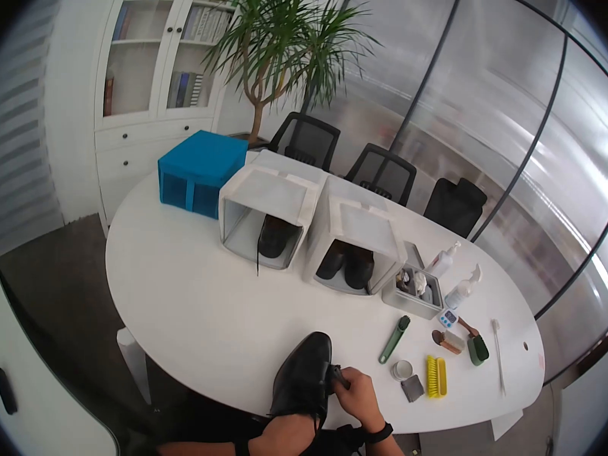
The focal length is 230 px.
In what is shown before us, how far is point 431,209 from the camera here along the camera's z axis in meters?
1.34

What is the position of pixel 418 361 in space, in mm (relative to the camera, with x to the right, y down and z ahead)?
(320, 367, 511)

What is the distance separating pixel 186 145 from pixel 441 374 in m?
1.11

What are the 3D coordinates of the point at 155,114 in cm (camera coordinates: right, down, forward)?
(-83.1, -64.8, 100.2)

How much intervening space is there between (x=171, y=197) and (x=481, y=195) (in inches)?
66.91

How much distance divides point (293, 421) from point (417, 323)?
516mm

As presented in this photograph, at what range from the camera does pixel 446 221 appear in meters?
1.32

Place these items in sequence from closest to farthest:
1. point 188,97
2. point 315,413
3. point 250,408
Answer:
point 315,413 → point 250,408 → point 188,97

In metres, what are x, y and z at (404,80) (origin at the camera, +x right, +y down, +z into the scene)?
(0.989, -1.467, 1.815)

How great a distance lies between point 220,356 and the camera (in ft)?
1.29

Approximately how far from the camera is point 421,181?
1833 millimetres

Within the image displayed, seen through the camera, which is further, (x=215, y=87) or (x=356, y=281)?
(x=215, y=87)

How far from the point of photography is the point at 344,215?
1.936 ft

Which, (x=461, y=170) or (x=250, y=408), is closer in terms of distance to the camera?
(x=250, y=408)

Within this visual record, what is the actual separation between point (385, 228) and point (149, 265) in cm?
64.7

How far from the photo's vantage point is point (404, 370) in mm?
474

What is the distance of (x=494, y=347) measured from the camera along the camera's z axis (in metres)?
0.61

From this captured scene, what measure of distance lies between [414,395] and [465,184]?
4.260 ft

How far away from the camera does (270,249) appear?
0.63m

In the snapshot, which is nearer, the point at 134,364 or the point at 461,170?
the point at 134,364

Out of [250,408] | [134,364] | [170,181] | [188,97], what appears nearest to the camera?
[250,408]

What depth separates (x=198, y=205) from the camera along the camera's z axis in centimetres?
66.6

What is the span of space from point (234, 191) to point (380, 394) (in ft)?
1.97
